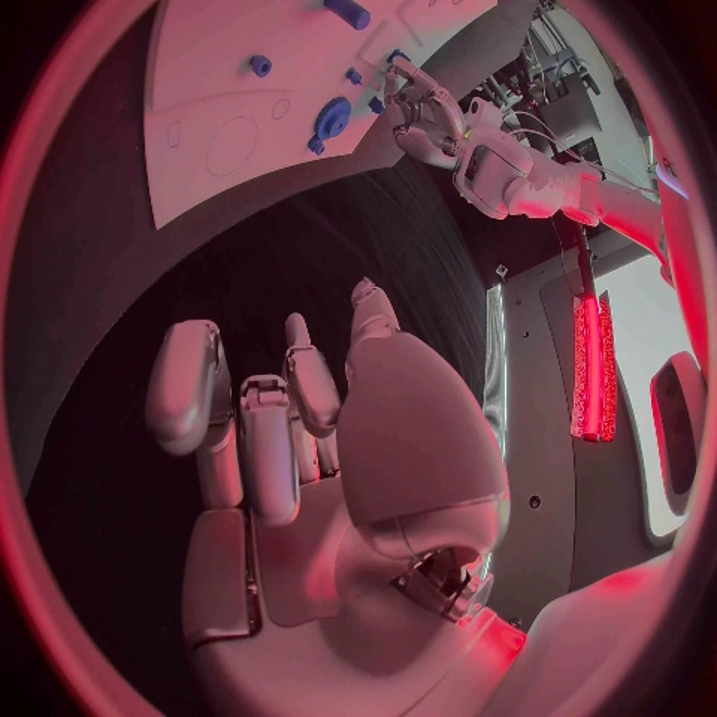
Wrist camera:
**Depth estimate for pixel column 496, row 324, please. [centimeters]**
217.8

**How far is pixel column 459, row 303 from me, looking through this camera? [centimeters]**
162.1

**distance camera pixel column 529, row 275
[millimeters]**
2196

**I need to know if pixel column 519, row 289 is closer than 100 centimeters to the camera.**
Nope

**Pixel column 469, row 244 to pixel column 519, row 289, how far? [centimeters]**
90.4

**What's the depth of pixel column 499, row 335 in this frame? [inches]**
80.2

